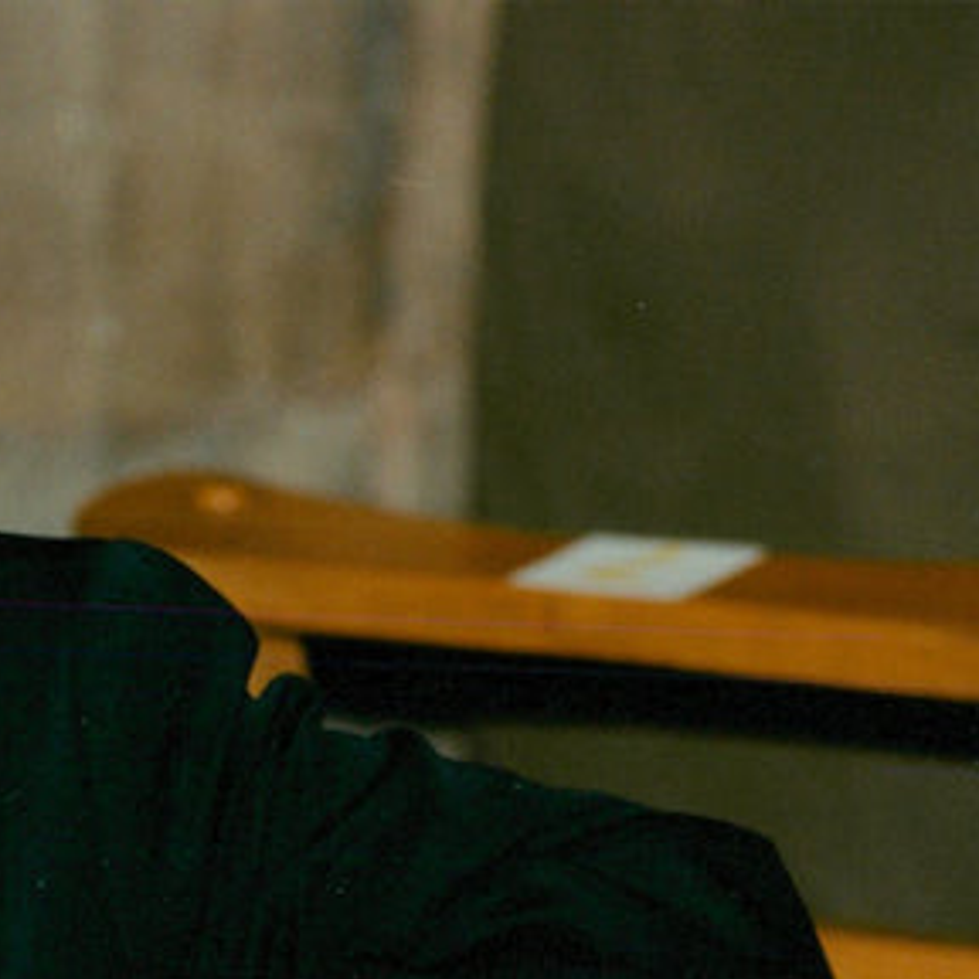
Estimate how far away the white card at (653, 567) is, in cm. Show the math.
Edge pixels: (510, 581), (765, 551)
True size: about 8.2 cm
Size in pixels = sqrt((765 - 510)^2 + (581 - 551)^2) = 257 px
Focal length: about 7200 px
Distance = focal length * true size / size in pixels = 7200 * 8.2 / 257 = 229.7 cm
